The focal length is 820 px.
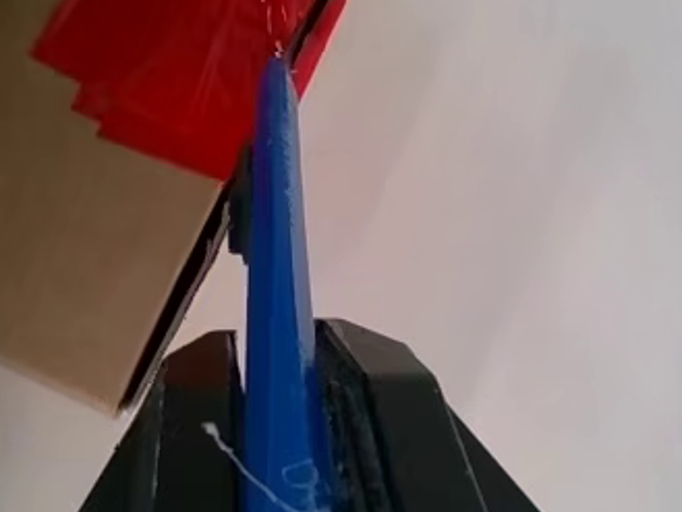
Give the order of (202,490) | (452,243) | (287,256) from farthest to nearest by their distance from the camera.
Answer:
(452,243)
(287,256)
(202,490)

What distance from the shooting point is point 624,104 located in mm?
249

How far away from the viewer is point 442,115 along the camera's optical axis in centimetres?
23.5

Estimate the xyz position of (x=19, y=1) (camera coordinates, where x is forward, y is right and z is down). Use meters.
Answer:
(0.137, -0.056, -0.044)

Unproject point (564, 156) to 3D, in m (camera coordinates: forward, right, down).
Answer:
(0.240, 0.062, -0.028)

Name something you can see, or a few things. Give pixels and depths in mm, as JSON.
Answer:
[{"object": "tape", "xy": [177, 27], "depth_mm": 143}, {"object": "blue cutter", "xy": [278, 253], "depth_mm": 90}]

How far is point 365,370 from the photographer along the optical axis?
7.5 cm

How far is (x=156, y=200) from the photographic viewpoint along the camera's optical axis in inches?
5.30

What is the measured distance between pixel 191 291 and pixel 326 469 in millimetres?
72

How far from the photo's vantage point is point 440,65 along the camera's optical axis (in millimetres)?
237

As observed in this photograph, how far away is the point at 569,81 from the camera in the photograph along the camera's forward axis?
0.246 metres

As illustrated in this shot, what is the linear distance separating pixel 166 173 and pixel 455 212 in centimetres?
11.1

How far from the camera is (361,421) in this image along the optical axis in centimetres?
7.1

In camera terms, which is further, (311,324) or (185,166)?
(185,166)

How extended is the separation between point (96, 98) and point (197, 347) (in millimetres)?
71

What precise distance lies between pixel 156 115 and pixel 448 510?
9.5 centimetres

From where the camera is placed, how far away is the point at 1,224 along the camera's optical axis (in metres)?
0.128
